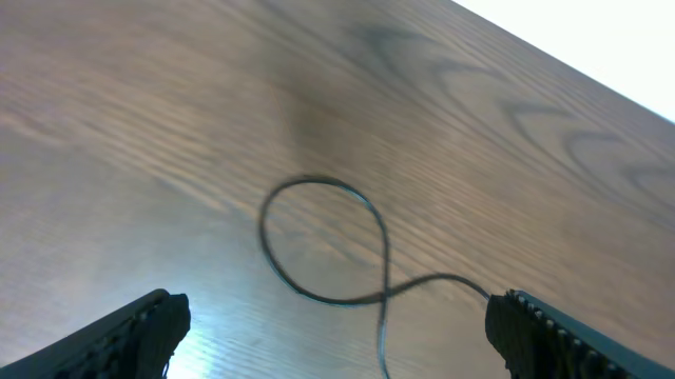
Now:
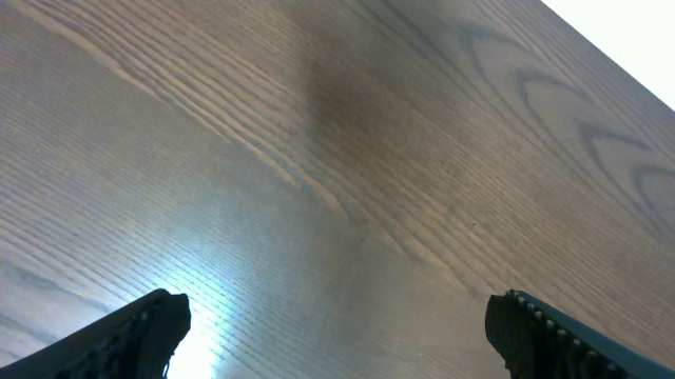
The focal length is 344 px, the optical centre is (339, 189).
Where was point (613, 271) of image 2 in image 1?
[562, 239]
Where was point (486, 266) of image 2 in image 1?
[434, 258]
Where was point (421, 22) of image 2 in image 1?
[326, 33]
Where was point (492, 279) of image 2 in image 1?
[441, 269]
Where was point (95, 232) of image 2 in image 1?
[18, 294]
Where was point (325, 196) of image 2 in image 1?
[256, 216]
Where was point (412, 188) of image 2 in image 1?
[344, 194]
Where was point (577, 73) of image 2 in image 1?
[489, 55]
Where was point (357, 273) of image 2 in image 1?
[301, 287]
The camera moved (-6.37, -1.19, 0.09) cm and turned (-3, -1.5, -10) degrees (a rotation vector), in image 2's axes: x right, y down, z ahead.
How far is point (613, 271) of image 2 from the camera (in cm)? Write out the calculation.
In image 1: (562, 239)
Lens distortion: small
Corrected for the turn = (562, 239) rotated by (3, 1.5, 10) degrees = (562, 260)
Shift in x = 562 - 613 = -51 px
Pixels from centre = 562 - 339 = 223 px
Depth = (focal length * move right - pixels from centre * move ahead) / shift = (344 * (-6.37) - 223 * 0.09) / (-51) = (-2191.28 - 20.07) / (-51) = -2211.35 / (-51) = 43.4 cm
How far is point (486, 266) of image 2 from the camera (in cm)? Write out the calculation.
In image 1: (434, 258)
Lens distortion: small
Corrected for the turn = (434, 258) rotated by (3, 1.5, 10) degrees = (431, 256)
Shift in x = 431 - 486 = -55 px
Pixels from centre = 431 - 339 = 92 px
Depth = (focal length * move right - pixels from centre * move ahead) / shift = (344 * (-6.37) - 92 * 0.09) / (-55) = (-2191.28 - 8.28) / (-55) = -2199.56 / (-55) = 40.0 cm
